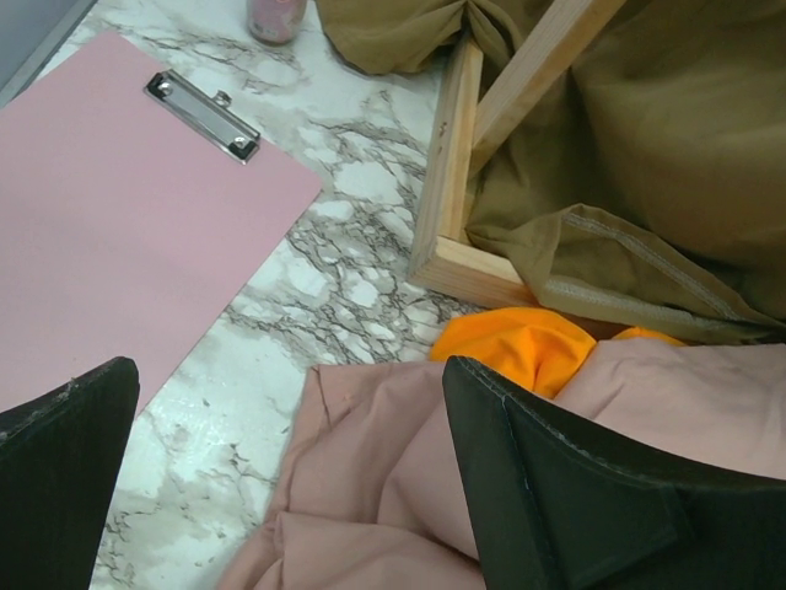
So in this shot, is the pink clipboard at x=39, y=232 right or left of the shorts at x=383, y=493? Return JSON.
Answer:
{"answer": "left"}
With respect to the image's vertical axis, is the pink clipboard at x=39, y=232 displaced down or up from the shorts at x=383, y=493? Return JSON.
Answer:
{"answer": "up"}
